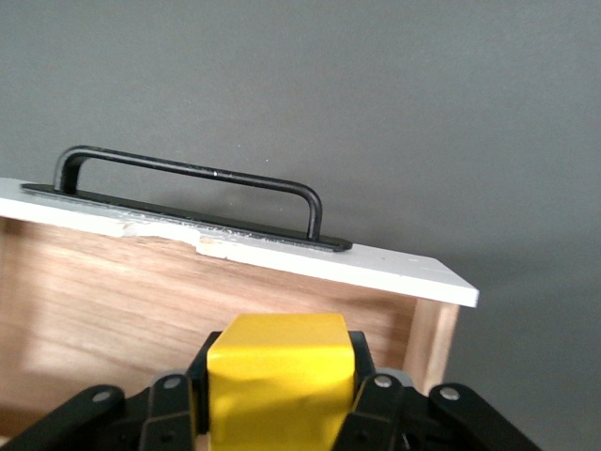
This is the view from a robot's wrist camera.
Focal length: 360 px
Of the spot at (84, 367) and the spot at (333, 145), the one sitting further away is the spot at (333, 145).
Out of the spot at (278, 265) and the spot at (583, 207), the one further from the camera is the spot at (583, 207).
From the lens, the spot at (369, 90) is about 34.1 cm away.
